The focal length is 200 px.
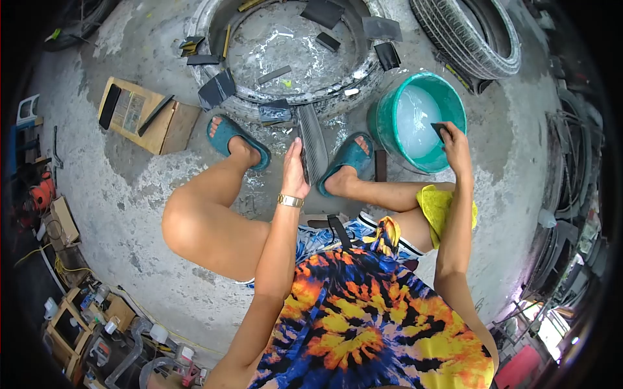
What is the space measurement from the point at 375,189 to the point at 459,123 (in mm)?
352

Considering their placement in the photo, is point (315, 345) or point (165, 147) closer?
point (315, 345)

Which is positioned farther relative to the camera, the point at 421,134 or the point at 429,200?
the point at 421,134

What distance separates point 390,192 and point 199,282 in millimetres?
969

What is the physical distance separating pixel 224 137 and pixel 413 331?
671 mm

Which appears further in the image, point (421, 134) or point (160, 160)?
point (160, 160)

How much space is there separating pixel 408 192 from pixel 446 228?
6.22 inches

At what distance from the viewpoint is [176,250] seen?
251 millimetres

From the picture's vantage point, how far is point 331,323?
24.5cm

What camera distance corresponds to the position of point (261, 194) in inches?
28.86

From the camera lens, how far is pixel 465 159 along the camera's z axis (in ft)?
1.027

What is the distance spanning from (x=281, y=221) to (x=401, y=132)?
45.8 centimetres

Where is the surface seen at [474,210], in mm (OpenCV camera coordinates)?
(401, 46, 365)

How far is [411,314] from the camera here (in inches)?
9.81

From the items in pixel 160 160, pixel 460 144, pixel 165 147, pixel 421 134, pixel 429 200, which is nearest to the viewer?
pixel 460 144

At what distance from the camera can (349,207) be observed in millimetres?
775

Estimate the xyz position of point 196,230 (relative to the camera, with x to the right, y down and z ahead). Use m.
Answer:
(-0.170, 0.058, 0.260)

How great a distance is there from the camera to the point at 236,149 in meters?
0.562

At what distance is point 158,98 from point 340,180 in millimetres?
629

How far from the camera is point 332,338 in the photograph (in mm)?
218

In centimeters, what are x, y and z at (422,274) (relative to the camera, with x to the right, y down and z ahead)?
(60.2, 44.4, 88.7)

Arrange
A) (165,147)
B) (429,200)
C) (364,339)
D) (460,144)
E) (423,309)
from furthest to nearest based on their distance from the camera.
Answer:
(165,147), (429,200), (460,144), (423,309), (364,339)

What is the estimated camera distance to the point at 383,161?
70.8 centimetres
